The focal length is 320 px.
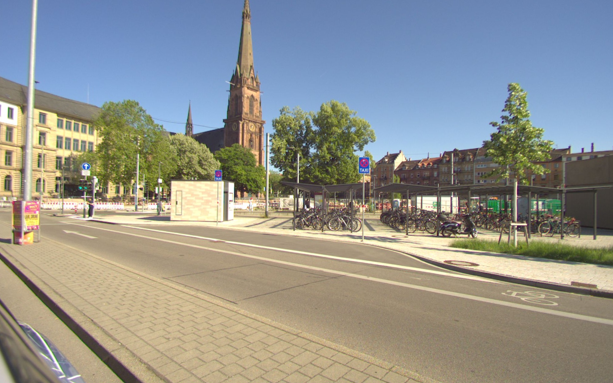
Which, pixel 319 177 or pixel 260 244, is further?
pixel 319 177

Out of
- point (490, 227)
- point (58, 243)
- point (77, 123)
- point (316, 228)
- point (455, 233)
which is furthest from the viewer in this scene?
point (77, 123)

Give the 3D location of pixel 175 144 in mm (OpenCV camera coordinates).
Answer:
(-29463, -10377, 71598)

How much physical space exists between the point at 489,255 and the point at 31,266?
451 inches

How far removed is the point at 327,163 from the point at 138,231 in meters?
50.3

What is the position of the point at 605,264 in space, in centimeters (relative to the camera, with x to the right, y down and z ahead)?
(792, 187, 861)

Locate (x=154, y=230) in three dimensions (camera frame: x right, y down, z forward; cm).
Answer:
(-796, 201, 1667)

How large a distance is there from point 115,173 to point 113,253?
58.2 m

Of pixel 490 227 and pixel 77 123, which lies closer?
pixel 490 227

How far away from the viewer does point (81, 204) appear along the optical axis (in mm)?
60557

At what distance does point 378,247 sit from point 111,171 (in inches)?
2555

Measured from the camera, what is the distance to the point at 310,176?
59.3m

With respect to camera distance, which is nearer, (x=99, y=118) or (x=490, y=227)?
(x=490, y=227)

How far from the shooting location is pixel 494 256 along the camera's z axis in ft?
31.5

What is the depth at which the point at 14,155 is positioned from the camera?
61.0m

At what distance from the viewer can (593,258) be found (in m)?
8.95

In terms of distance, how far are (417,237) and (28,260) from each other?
561 inches

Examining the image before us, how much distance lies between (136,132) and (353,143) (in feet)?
141

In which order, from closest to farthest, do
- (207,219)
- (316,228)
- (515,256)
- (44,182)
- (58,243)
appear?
(515,256), (58,243), (316,228), (207,219), (44,182)

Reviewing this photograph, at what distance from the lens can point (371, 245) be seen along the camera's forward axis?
1131 cm

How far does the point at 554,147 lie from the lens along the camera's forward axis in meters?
11.8

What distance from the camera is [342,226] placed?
17.4 m

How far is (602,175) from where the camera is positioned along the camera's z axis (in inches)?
829
